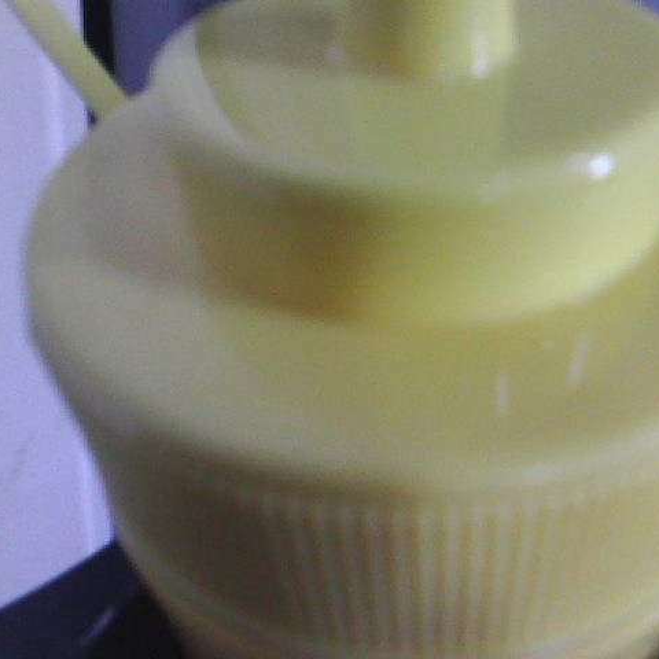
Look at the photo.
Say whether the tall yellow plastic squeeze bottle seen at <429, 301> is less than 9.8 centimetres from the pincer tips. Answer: Yes
